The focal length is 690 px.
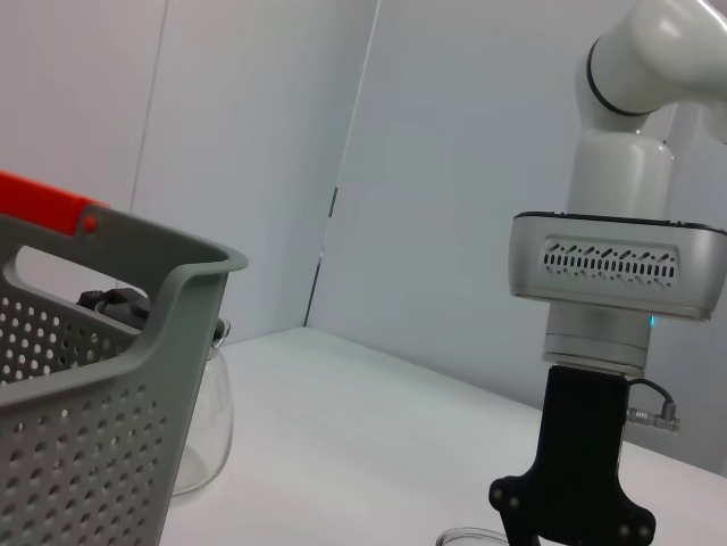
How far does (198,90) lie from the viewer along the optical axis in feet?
2.201

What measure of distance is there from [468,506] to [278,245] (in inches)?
17.21

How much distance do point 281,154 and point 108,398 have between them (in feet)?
1.956

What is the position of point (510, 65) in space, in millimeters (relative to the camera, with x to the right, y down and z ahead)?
(203, -279, 914)

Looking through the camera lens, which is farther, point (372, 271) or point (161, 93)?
point (372, 271)

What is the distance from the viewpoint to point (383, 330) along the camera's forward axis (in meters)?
0.995

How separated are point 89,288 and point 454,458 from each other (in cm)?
37.7

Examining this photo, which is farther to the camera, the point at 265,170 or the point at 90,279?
the point at 265,170

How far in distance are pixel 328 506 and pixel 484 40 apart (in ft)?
2.152

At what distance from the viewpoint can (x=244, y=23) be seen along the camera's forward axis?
70.6 centimetres

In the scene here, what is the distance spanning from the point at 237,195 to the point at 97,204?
1.225ft

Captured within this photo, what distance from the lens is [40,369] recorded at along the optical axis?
428mm

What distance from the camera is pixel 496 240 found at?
0.934 metres

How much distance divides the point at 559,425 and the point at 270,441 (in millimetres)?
296

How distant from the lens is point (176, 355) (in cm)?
31.0

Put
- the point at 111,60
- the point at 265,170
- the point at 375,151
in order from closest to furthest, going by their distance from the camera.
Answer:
1. the point at 111,60
2. the point at 265,170
3. the point at 375,151

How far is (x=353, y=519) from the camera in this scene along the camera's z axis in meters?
0.520

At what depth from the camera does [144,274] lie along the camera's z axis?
1.295ft

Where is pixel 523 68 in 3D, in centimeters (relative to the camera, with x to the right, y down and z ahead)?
(21.8, -27.3, 90.9)

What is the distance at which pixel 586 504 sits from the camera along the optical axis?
15.36 inches

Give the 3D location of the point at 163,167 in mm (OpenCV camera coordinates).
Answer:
(-183, -104, 657)

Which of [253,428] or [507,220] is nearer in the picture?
[253,428]

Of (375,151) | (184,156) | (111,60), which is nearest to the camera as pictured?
(111,60)
